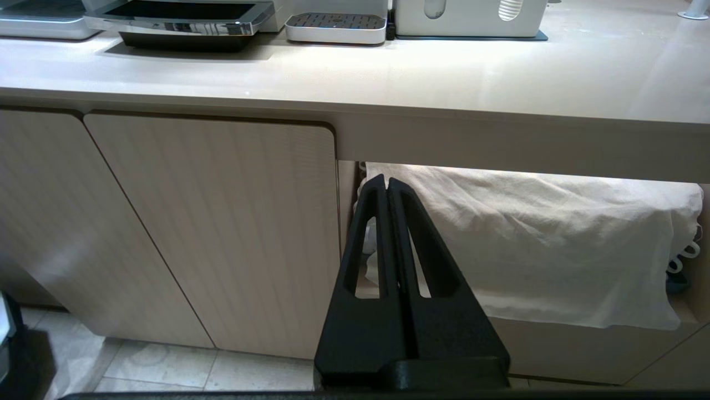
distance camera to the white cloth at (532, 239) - 80.5 cm.
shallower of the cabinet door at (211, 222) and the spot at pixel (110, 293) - The cabinet door at (211, 222).
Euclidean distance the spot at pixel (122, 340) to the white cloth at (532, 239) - 131.4 cm.
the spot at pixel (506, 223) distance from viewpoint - 81.0 cm.
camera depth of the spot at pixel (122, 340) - 122.4 cm.
